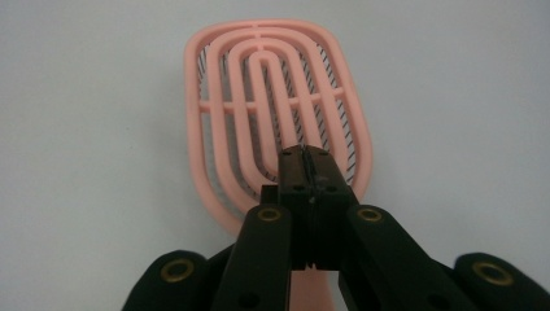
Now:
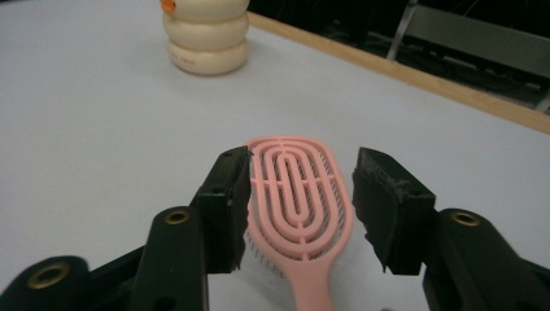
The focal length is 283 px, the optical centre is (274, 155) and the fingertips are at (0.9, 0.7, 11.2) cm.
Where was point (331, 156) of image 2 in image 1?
[338, 52]
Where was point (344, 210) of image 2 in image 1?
[356, 145]
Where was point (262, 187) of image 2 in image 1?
[221, 114]
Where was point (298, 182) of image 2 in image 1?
[283, 101]
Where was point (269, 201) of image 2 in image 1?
[233, 138]
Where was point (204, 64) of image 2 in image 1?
out of view
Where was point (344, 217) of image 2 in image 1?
[356, 154]
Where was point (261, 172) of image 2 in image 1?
[219, 89]
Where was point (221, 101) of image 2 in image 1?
out of view
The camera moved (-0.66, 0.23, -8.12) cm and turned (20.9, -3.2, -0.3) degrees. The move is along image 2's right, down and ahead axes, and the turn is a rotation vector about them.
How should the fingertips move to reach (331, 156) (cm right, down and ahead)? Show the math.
Same point in image 1: (338, 52)
Lens distortion: small
Without the rotation = (338, 52) rotated by (-20.9, 3.2, 0.3) degrees = (351, 159)
Disparity in x = 351 − 331 = 20 px
Pixels from centre = 351 − 274 = 77 px
Depth = (focal length × move right − pixels from centre × move ahead) ÷ disparity = (283 × (-0.66) − 77 × (-8.12)) ÷ 20 = (-186.78 − (-625.24)) ÷ 20 = 438.46 ÷ 20 = 21.9 cm
Right of the camera = (x − centre x) × depth ÷ focal length = (331 − 274) × 21.9 ÷ 283 = 4.4 cm
Down from the camera = (y − centre y) × depth ÷ focal length = (156 − 155) × 21.9 ÷ 283 = 0.1 cm
Offset = (right, down, depth) − fingertips = (4.4, 0.1, 21.9) − (0.9, 0.7, 11.2) = (3.5, -0.6, 10.7) cm
Between the fingers? no
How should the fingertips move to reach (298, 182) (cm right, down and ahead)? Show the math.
Same point in image 1: (283, 101)
Lens distortion: small
Without the rotation = (283, 101) rotated by (-20.9, 3.2, 0.3) degrees = (299, 206)
Disparity in y = 206 − 182 = 24 px
Pixels from centre = 206 − 155 = 51 px
Depth = (focal length × move down − pixels from centre × move ahead) ÷ disparity = (283 × 0.23 − 51 × (-8.12)) ÷ 24 = (65.09 − (-414.12)) ÷ 24 = 479.21 ÷ 24 = 20.0 cm
Right of the camera = (x − centre x) × depth ÷ focal length = (298 − 274) × 20.0 ÷ 283 = 1.7 cm
Down from the camera = (y − centre y) × depth ÷ focal length = (182 − 155) × 20.0 ÷ 283 = 1.9 cm
Offset = (right, down, depth) − fingertips = (1.7, 1.9, 20.0) − (0.9, 0.7, 11.2) = (0.8, 1.2, 8.8) cm
Between the fingers? no
